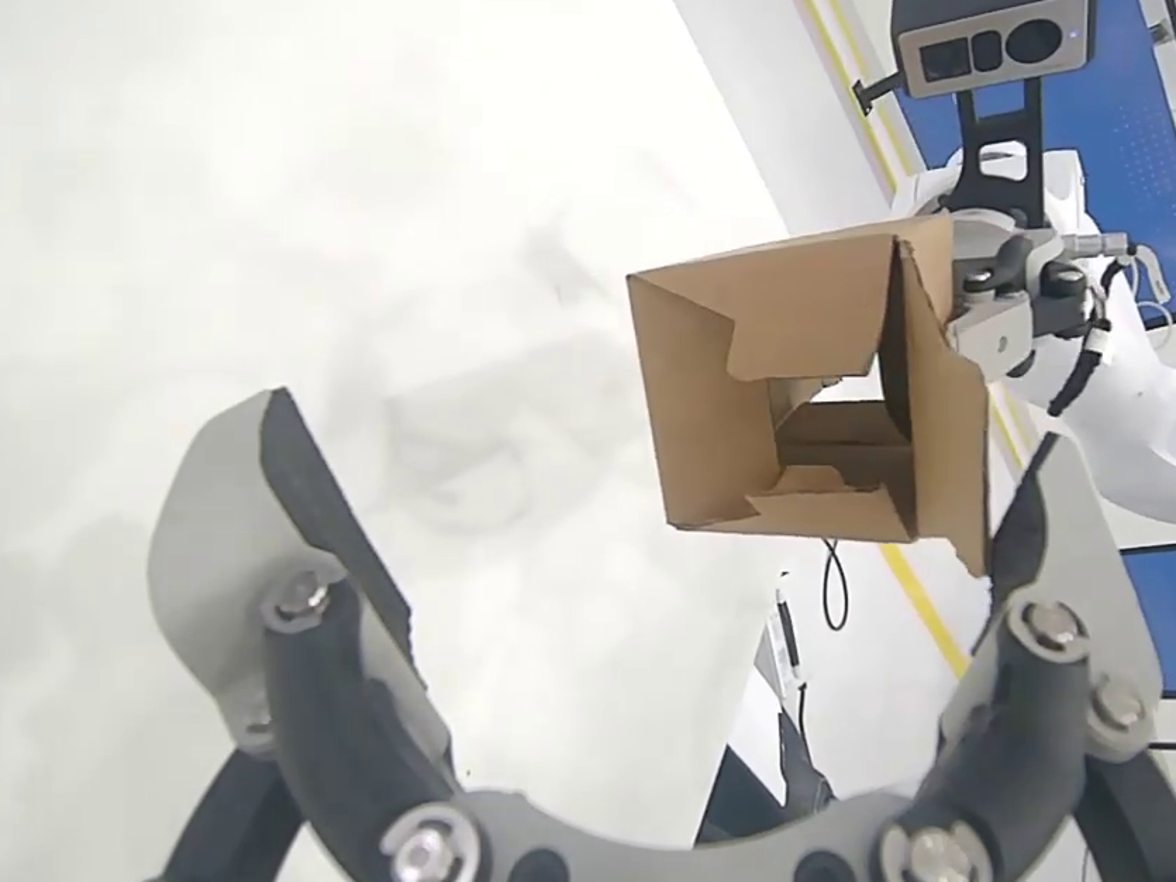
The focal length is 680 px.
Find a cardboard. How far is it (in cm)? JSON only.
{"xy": [747, 343], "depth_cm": 17.8}
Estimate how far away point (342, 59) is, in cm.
33.4
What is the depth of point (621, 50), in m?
0.532
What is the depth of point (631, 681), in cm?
41.3
